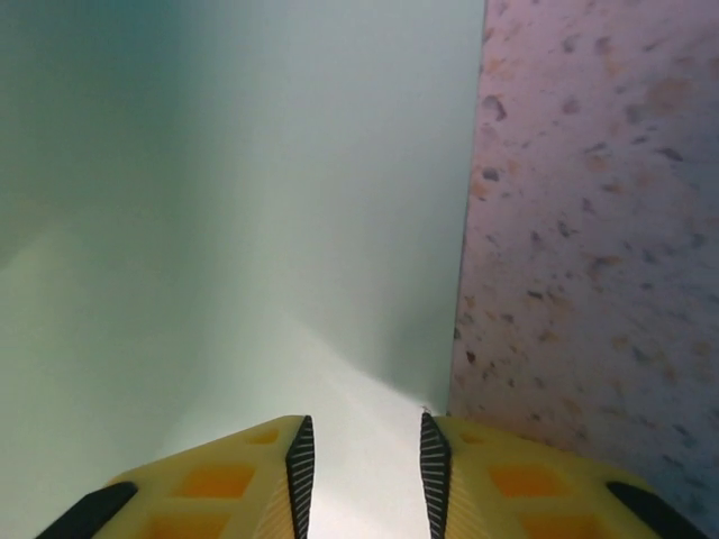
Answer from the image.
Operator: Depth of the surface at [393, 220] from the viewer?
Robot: 8.9 cm
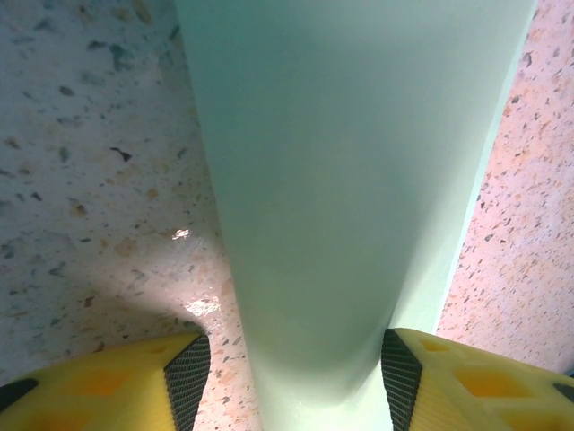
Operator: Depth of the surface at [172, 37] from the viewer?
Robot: 5.3 cm
